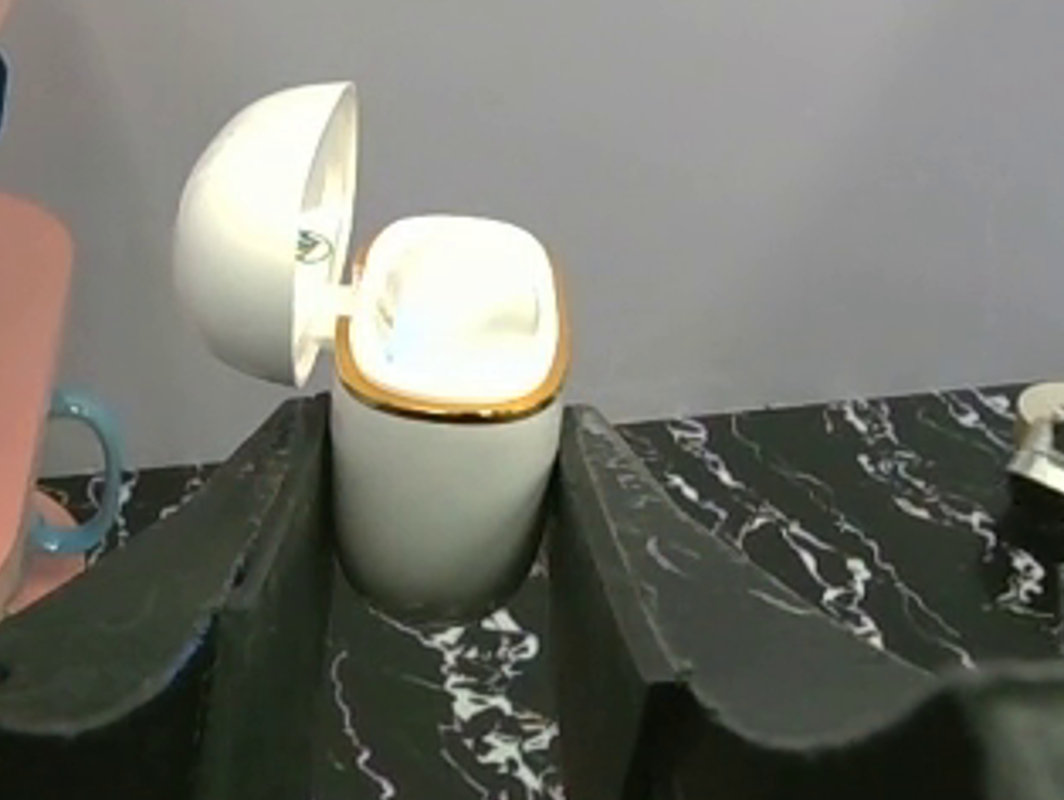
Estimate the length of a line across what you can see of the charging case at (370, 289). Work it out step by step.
True size ≈ 5.2 cm
Edges: (256, 102), (532, 553)
Size in the image = √((532 − 256)² + (553 − 102)²) = 529 px
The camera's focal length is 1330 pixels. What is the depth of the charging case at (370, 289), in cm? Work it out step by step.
Distance = focal length × true size ÷ size in the image = 1330 × 5.2 ÷ 529 = 13.1 cm
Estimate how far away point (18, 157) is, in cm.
69.8
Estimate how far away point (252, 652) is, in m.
0.08
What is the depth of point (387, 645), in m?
0.66
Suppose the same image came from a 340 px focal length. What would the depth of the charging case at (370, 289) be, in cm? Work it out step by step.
Distance = focal length × true size ÷ size in the image = 340 × 5.2 ÷ 529 = 3.3 cm
